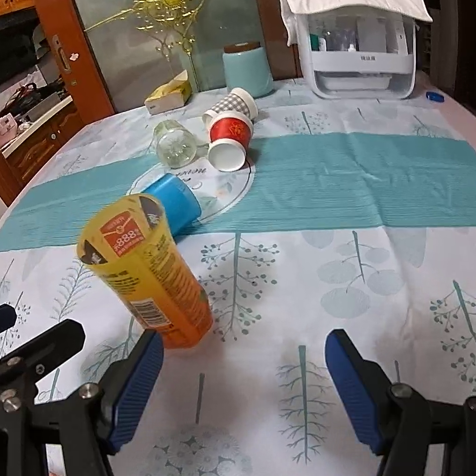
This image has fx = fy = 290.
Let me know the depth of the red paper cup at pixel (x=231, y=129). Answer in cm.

37

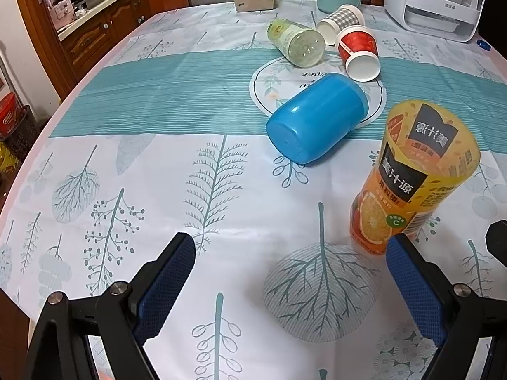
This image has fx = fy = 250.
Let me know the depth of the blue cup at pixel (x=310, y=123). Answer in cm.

24

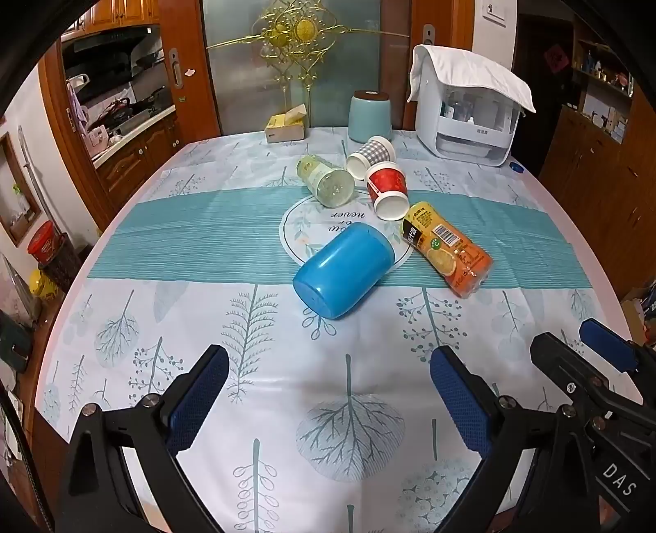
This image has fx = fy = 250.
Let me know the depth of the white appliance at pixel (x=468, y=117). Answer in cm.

44

